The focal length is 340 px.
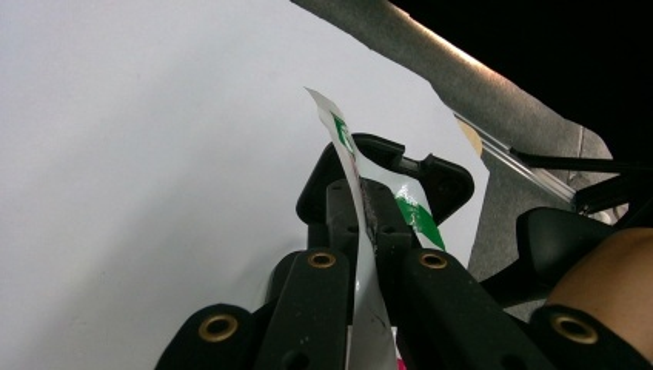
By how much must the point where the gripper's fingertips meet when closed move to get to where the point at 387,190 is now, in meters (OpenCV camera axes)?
(0.010, -0.006, -0.007)

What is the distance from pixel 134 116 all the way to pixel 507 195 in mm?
1327

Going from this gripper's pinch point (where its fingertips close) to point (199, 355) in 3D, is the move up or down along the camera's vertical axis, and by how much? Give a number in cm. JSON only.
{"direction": "down", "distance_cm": 1.8}

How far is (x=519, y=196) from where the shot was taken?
1.30 m

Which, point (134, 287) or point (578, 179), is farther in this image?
point (578, 179)

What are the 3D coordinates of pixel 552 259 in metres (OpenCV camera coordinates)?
(0.234, 0.077, 0.344)

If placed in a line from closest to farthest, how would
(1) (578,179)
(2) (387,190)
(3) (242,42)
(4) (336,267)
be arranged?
(4) (336,267)
(2) (387,190)
(3) (242,42)
(1) (578,179)

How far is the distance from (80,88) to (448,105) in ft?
4.27

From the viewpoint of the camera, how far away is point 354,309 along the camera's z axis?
0.08 m

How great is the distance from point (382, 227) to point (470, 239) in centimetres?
28.4

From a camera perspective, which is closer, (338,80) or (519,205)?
(338,80)

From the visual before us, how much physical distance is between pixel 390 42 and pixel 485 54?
0.37m

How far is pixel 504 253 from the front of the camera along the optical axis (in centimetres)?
118.2

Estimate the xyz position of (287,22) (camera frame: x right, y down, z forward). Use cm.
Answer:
(-4.3, -17.9, 36.6)

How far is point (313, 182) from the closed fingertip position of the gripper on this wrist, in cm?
5.2

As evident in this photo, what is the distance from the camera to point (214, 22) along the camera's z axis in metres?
0.34

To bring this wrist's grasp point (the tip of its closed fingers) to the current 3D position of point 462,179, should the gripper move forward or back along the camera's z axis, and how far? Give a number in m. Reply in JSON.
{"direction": "forward", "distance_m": 0.037}

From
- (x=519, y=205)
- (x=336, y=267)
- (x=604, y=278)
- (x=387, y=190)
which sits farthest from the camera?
(x=519, y=205)

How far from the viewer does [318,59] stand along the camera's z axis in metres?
0.36

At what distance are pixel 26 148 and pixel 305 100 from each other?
0.23 m

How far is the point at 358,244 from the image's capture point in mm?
83

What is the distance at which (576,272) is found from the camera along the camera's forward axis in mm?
283

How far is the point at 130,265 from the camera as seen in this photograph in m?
0.24

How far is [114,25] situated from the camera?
30.3cm

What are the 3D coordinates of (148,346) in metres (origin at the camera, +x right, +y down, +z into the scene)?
(-0.119, 0.108, 0.222)

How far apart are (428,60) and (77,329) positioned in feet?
4.78

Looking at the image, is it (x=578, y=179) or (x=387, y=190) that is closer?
(x=387, y=190)
